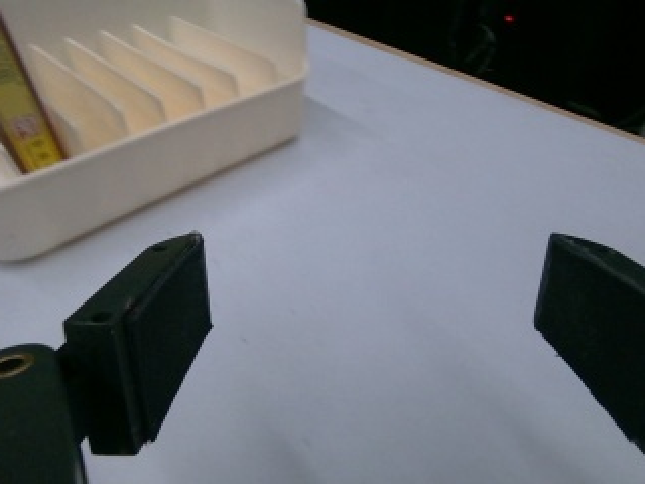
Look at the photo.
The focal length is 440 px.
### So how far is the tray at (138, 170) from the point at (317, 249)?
10.7 cm

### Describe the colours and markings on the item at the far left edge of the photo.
It has a yellow face with reddish markings and a dark reddish-brown edge.

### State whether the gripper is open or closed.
It is open.

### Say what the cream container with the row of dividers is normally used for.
It is normally used for holding and organising items in separate slots.

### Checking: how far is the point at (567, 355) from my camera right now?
8.9 cm

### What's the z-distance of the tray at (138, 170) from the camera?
24.1 cm

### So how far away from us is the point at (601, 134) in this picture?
34.9 cm

